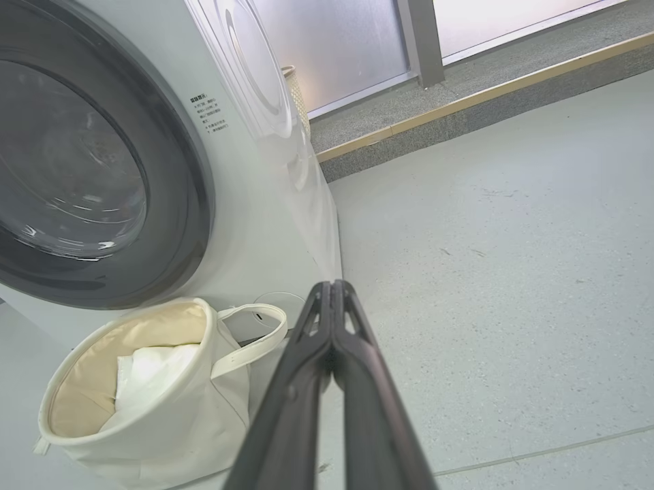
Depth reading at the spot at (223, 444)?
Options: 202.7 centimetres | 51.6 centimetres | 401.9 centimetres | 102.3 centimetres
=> 51.6 centimetres
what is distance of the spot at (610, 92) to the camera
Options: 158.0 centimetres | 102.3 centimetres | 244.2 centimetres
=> 102.3 centimetres
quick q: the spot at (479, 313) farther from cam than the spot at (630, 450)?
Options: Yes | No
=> Yes
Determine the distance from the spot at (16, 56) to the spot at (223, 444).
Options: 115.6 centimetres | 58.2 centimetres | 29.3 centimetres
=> 58.2 centimetres
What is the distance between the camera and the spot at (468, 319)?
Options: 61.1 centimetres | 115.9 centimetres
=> 61.1 centimetres
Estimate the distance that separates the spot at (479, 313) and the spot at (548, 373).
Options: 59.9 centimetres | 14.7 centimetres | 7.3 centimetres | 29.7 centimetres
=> 14.7 centimetres
